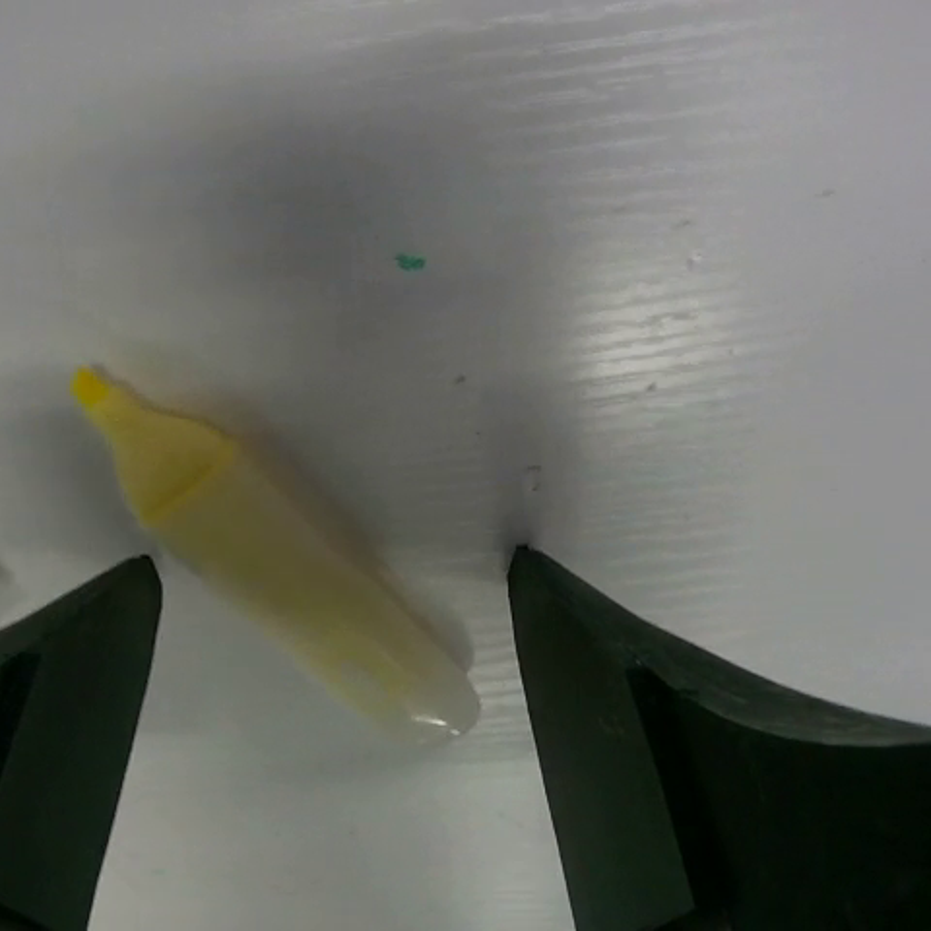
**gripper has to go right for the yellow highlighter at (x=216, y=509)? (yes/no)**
No.

